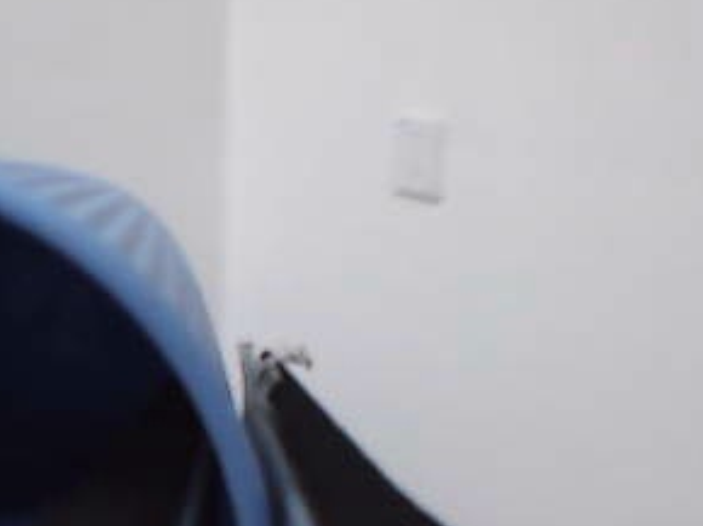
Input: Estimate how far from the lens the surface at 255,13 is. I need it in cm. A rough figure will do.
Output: Close to 124cm.
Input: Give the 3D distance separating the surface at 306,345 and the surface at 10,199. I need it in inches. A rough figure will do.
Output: I'd say 47in.
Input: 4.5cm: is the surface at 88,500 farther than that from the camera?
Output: yes
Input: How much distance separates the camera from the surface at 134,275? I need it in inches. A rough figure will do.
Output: 4in, roughly.
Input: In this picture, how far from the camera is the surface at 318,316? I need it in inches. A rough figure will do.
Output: Estimated at 49in.
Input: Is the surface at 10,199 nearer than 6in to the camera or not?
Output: yes
